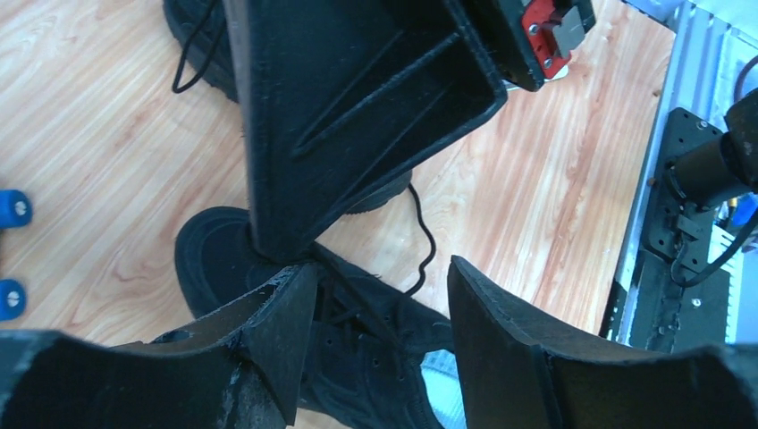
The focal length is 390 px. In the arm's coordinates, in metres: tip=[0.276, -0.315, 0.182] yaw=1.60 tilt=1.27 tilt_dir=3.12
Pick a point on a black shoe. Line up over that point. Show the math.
Black shoe: pixel (374, 331)
Where the gripper would land: (358, 298)
Gap right in the picture ≈ 0.009 m
Gap up in the picture ≈ -0.018 m
Picture right, in the arm's axes = (cos(yaw), sin(yaw)) = (cos(1.60), sin(1.60)) = (-0.029, 1.000)
Picture up, in the arm's axes = (-sin(yaw), cos(yaw)) = (-1.000, -0.029)
Move = gap right * picture right + gap up * picture up = 0.009 * (-0.029, 1.000) + (-0.018) * (-1.000, -0.029) = (0.018, 0.010) m
New position = tip + move = (0.276, -0.315) + (0.018, 0.010) = (0.294, -0.305) m
Distance to move = sqrt(0.018^2 + 0.010^2) = 0.021 m
Lined up before the move (within 0.02 m)? 0.021 >= 0.02, so no
